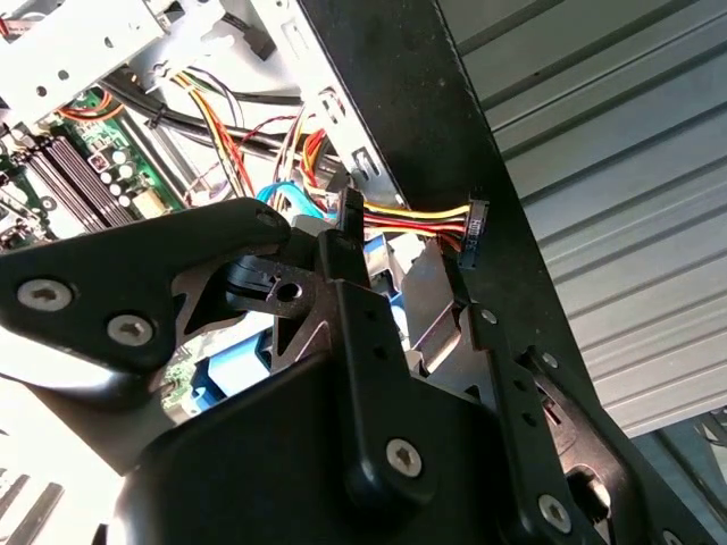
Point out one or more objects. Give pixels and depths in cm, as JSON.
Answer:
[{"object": "small black plug", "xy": [476, 225], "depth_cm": 14.9}]

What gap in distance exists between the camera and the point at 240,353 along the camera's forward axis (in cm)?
21.4

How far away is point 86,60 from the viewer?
14.6cm

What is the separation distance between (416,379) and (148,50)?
0.240 m

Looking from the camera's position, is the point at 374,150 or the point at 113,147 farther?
the point at 113,147

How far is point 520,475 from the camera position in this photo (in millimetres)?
72

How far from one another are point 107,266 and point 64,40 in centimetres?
11.4

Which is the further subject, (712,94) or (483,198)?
(712,94)

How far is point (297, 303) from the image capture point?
11.3 centimetres

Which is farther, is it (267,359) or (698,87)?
(698,87)

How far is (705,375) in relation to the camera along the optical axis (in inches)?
17.00

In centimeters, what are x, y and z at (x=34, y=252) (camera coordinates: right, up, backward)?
(-5.1, 0.3, -6.9)

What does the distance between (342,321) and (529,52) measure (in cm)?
28.9

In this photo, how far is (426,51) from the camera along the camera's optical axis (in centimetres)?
13.6

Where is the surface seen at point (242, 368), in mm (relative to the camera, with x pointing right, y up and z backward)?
(-57, -47, -213)

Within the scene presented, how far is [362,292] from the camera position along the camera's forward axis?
0.096 m

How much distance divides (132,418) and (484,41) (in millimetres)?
309

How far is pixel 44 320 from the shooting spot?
0.062m
